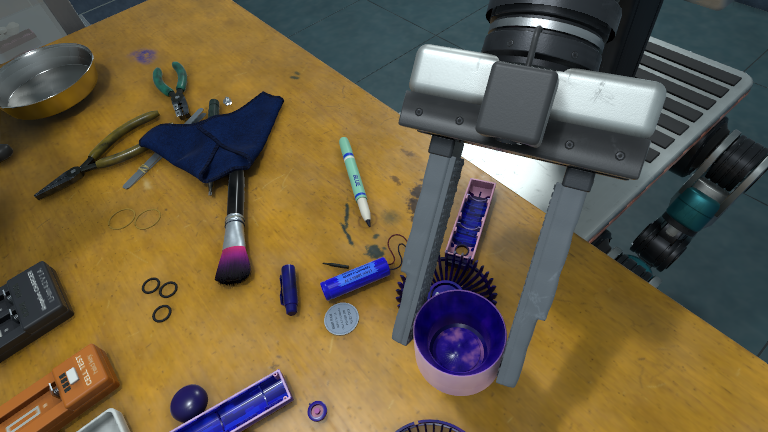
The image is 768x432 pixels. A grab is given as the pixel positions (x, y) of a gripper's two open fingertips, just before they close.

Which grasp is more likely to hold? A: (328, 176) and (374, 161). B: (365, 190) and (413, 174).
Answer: A

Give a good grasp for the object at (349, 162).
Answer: [[341, 186], [370, 178]]

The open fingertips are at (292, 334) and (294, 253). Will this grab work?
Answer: Yes

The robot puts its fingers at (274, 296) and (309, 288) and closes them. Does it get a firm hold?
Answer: Yes

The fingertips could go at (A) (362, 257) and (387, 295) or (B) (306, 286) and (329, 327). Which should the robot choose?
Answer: A

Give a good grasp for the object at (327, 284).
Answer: [[350, 267], [364, 299]]

